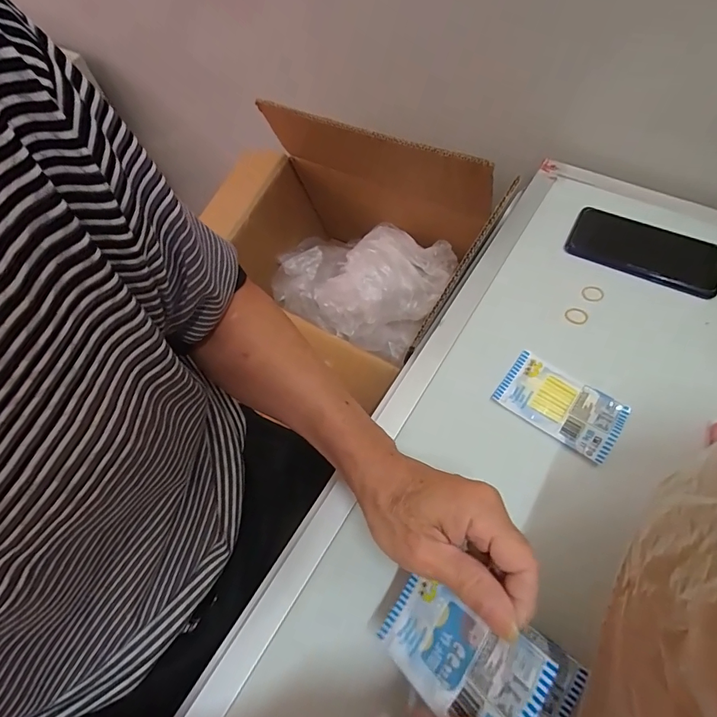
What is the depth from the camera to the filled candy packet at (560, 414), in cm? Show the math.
Edges: (506, 372), (618, 439)
Real size parallel to the image plane ~ 11.7 cm
Size in the image = sqrt((618 - 506)**2 + (439 - 372)**2) = 131 px
Focal length ~ 430 px
Distance from the camera = focal length * real size / size in the image = 430 * 11.7 / 131 = 38.4 cm
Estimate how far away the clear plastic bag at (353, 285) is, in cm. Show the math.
Edges: (277, 258), (420, 330)
Real size parallel to the image plane ~ 26.7 cm
Size in the image = sqrt((420 - 277)**2 + (330 - 258)**2) = 160 px
Distance from the camera = focal length * real size / size in the image = 430 * 26.7 / 160 = 71.8 cm
